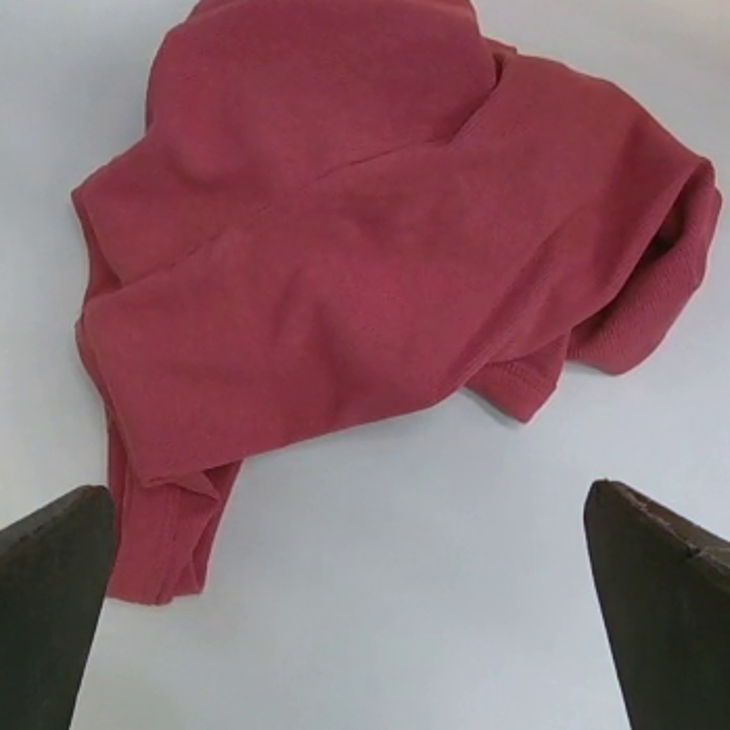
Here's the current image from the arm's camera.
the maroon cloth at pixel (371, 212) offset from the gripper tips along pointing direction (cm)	15.4
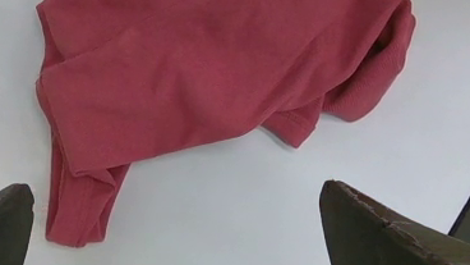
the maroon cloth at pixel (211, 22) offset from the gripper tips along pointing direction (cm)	16.5
